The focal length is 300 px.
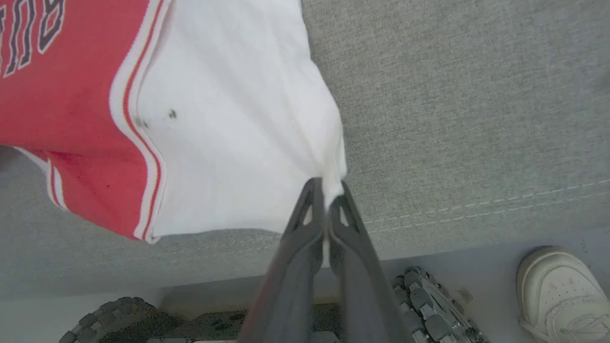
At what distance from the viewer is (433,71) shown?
0.384ft

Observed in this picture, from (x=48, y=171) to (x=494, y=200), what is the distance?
0.242 m

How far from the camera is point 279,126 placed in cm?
12.7

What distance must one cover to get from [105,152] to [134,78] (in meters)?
0.047

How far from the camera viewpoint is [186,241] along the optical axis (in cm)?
17.5

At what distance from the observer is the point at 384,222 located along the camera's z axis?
0.138 meters

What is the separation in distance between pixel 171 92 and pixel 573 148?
176 millimetres

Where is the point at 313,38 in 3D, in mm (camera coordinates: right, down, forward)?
(4, -58, 128)

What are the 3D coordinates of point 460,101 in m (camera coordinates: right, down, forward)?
(0.063, -0.028, 0.117)

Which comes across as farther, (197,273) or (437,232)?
(197,273)

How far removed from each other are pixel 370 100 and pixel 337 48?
0.087ft

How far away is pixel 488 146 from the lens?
11.8 centimetres

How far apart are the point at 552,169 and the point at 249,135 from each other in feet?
0.416

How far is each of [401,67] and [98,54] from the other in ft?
0.509

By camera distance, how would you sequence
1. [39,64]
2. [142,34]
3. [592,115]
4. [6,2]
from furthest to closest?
[6,2]
[39,64]
[142,34]
[592,115]

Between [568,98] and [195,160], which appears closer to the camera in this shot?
[568,98]

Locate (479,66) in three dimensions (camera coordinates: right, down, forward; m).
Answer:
(0.069, -0.041, 0.113)

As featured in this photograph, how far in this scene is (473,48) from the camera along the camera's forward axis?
0.366 ft

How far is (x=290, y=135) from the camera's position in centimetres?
12.4

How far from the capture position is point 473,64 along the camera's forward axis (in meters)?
0.113

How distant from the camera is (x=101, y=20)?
0.157 meters

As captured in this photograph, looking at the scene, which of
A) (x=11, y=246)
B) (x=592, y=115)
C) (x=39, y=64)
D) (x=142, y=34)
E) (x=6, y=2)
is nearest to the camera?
(x=592, y=115)

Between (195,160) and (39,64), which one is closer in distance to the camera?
(195,160)
